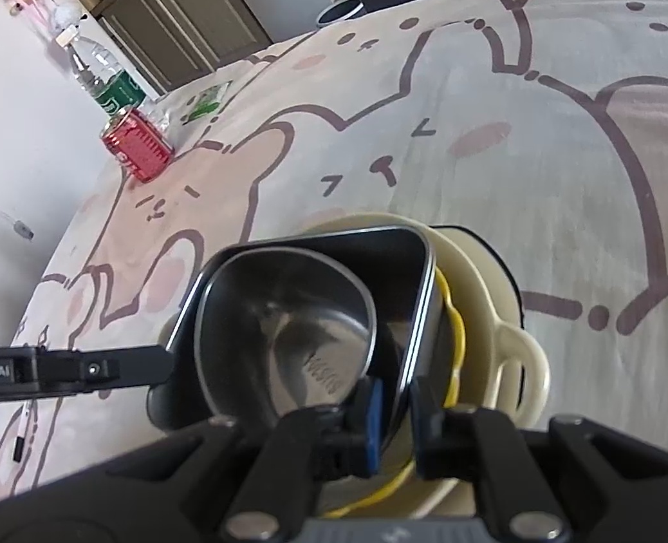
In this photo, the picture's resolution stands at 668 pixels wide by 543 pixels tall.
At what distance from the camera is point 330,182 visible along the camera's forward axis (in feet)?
1.318

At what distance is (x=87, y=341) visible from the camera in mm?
476

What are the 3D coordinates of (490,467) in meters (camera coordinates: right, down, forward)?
(0.024, 0.032, 0.069)

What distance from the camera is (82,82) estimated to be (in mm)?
582

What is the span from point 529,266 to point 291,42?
0.528 m

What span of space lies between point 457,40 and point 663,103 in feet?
0.760

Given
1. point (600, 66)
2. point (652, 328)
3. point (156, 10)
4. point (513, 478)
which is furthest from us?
point (156, 10)

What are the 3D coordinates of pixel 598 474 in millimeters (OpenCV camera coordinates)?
(40, 32, 61)

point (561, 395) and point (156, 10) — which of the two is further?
point (156, 10)

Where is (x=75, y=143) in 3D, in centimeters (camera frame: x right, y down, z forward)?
(-70.2, -33.7, 112.0)

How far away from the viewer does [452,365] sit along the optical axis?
0.187m

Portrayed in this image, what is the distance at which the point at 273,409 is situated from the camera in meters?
0.205

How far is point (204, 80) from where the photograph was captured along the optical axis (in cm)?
73.1

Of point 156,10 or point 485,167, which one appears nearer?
point 485,167

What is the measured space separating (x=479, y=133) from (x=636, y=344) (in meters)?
0.208

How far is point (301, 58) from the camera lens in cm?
58.4

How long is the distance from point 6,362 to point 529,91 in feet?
1.290

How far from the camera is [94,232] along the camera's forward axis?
61.9cm

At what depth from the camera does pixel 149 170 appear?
59.5 centimetres

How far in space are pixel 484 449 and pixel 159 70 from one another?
3200 millimetres

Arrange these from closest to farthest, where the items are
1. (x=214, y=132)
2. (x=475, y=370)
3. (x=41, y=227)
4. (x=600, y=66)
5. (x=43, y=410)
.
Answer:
1. (x=475, y=370)
2. (x=600, y=66)
3. (x=43, y=410)
4. (x=214, y=132)
5. (x=41, y=227)

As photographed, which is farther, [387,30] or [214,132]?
[214,132]

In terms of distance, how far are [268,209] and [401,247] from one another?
0.263 metres
